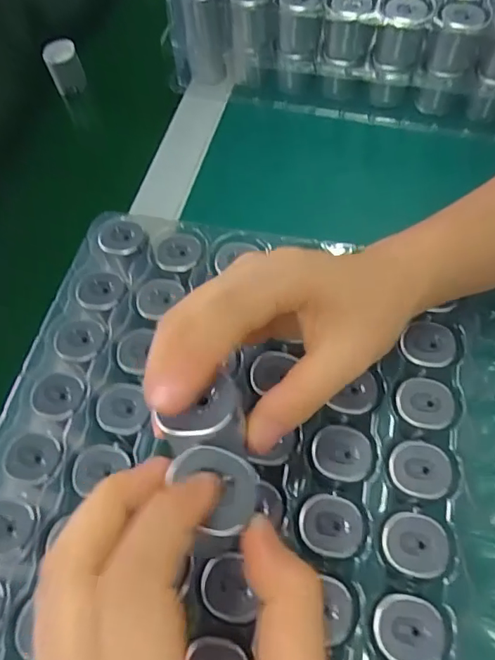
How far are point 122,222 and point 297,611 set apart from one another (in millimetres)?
259

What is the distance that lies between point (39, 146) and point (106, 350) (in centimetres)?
169.2

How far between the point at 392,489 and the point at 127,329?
171 millimetres

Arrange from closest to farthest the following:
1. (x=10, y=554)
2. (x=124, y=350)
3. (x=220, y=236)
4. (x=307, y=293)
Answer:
(x=307, y=293) → (x=10, y=554) → (x=124, y=350) → (x=220, y=236)

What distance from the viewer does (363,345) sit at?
211 mm

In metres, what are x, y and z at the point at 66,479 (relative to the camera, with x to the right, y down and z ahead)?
(-0.093, 0.077, 0.258)

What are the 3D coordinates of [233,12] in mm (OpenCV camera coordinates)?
(-11, -250, 394)

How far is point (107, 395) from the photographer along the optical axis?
280mm

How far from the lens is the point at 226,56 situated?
17.00 inches

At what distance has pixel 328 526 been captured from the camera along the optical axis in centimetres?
24.1

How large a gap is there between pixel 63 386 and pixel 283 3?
323mm

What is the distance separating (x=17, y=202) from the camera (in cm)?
187.2

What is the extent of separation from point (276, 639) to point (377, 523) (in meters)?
0.111

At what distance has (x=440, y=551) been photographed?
0.233 meters

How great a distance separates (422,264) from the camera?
240 millimetres

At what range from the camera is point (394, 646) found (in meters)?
0.218

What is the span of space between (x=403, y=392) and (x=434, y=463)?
0.129ft

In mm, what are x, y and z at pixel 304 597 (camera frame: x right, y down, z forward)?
(17, 78, 147)

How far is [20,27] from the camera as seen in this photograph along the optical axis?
1455mm

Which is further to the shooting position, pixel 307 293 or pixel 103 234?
pixel 103 234

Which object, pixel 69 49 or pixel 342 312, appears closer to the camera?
pixel 342 312

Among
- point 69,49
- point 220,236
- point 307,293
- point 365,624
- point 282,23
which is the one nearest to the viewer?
point 307,293

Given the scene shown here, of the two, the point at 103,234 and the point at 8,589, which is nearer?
the point at 8,589
